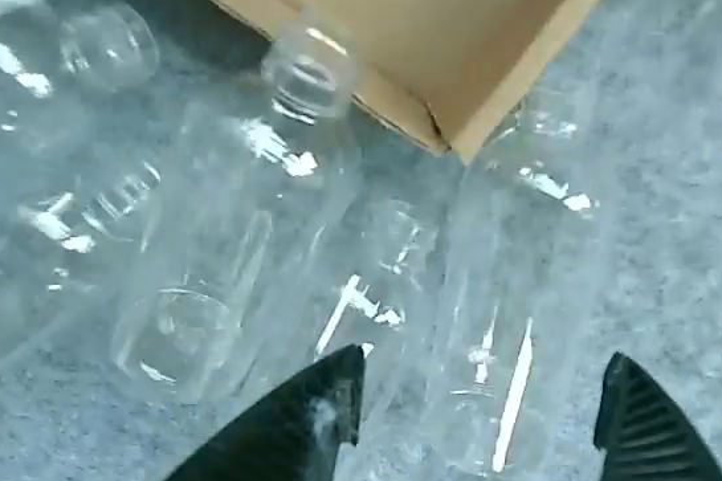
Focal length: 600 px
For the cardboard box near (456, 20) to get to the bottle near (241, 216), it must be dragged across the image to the left.
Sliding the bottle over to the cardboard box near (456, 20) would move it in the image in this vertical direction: up.
